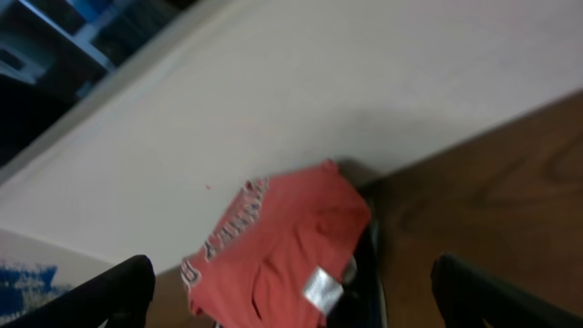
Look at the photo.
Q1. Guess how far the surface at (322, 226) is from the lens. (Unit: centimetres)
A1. 33.3

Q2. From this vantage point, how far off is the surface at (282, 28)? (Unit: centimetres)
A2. 32.6

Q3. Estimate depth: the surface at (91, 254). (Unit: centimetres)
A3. 63.1

